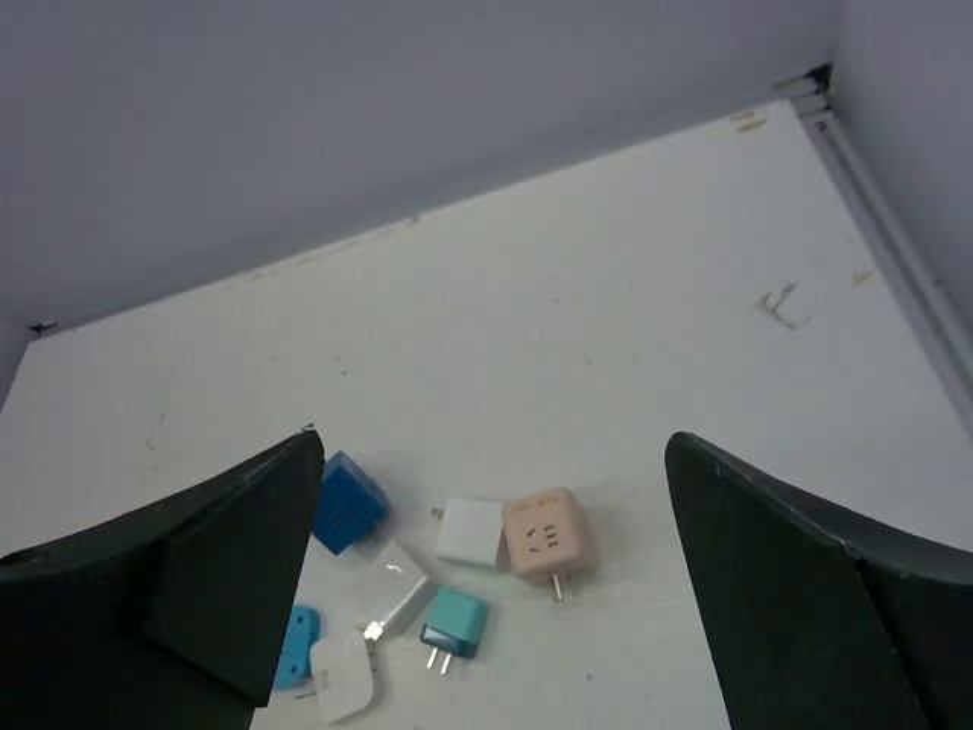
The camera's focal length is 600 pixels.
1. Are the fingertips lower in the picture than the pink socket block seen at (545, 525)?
No
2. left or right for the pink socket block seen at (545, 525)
Right
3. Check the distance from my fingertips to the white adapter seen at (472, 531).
35.9 cm
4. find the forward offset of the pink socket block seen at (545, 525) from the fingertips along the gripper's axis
11.7 cm
